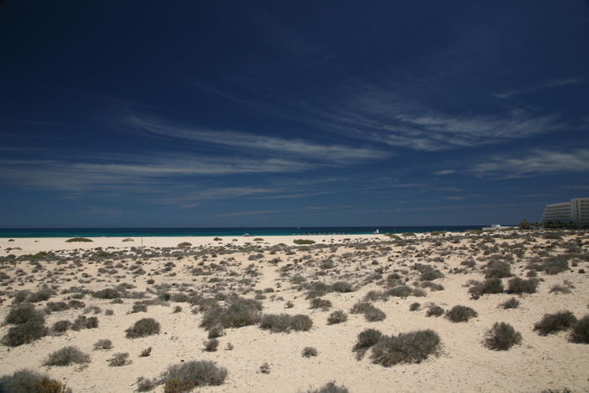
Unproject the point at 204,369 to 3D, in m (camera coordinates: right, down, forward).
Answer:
(-2.08, 3.98, 6.65)

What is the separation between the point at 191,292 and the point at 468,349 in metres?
13.3

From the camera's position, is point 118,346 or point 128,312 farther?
point 128,312

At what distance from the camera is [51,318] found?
10.9 m

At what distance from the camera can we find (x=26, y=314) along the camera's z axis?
10.2 meters

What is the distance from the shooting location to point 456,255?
21.8m

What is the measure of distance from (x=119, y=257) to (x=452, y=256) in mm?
32192

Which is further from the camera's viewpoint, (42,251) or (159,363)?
(42,251)

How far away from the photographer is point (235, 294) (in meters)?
14.8

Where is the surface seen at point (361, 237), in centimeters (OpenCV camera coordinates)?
(1407, 867, 6091)

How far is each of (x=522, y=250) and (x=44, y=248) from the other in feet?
185

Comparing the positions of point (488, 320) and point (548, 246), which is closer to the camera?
point (488, 320)

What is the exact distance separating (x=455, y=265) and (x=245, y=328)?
47.5 feet

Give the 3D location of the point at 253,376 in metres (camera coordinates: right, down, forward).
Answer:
(-0.97, 4.29, 6.90)

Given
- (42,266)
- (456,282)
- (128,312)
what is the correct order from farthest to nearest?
(42,266)
(456,282)
(128,312)

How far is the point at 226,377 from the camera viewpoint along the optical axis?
679cm

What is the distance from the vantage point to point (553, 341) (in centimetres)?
725

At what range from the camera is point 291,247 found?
3744cm

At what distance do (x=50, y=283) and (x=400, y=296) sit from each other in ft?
68.0

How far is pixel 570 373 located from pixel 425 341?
2.76 meters

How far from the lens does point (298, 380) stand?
6.61 metres

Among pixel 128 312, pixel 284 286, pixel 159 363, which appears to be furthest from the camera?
pixel 284 286

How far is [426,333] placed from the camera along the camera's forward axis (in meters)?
7.93
